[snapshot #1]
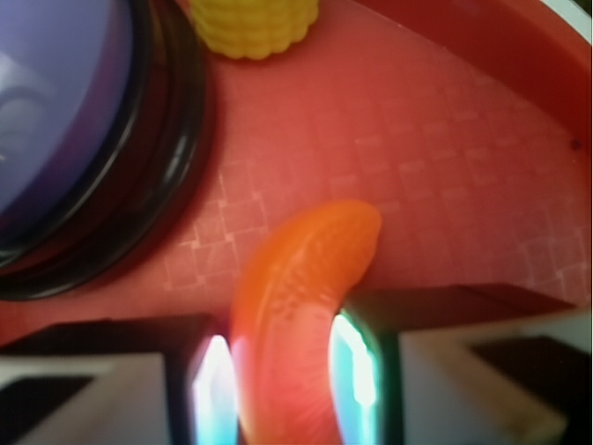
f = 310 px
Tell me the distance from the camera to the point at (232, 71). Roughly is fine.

8cm

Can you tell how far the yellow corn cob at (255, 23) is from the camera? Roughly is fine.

7cm

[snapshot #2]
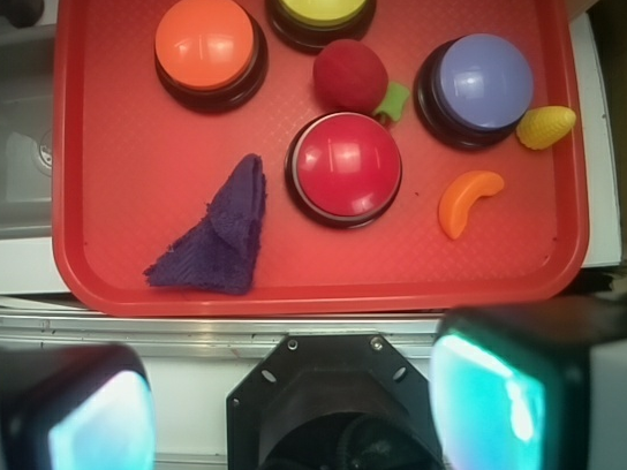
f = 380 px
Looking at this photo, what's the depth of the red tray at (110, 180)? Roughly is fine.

28cm

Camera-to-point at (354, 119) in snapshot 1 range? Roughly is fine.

7cm

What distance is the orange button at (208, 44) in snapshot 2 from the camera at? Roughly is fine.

26cm

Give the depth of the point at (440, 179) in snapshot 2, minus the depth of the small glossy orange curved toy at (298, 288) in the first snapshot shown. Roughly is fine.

24cm

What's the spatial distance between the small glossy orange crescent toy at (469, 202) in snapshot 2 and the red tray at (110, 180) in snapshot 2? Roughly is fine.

27cm

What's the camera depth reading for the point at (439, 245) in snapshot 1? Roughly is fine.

7cm

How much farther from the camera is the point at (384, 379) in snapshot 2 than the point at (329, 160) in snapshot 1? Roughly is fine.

19cm

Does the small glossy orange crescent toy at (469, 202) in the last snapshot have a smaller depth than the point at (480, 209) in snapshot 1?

no

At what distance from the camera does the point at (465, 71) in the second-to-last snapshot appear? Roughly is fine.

7cm

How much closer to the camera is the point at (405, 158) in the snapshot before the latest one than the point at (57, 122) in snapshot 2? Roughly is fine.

20cm

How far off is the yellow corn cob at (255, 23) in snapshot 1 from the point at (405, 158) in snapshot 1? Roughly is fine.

5cm

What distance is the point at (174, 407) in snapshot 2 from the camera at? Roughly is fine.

28cm

